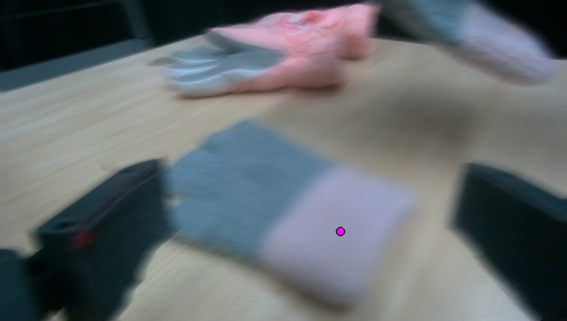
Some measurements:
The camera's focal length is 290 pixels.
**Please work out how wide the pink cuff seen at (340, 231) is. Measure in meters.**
My estimate is 0.049 m.

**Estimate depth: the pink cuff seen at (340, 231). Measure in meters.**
It's about 0.139 m away.

